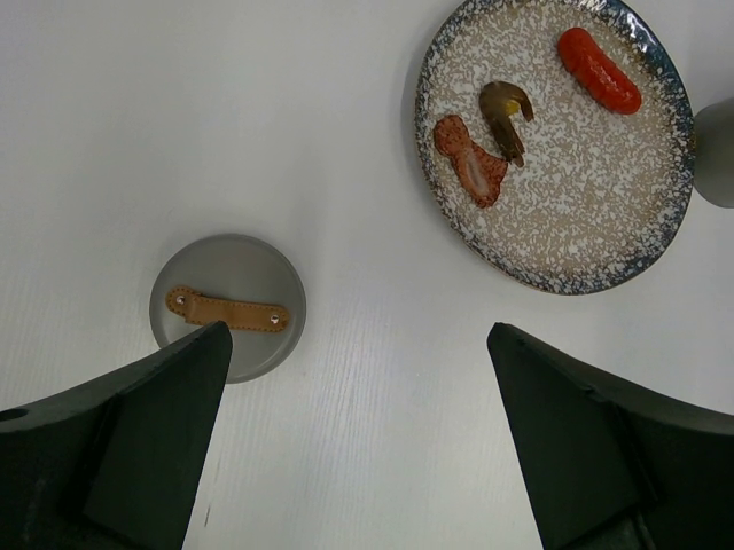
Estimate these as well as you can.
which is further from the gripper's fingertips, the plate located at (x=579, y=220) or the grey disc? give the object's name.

the plate

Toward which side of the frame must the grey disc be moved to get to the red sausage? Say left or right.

right

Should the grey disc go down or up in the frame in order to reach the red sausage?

up

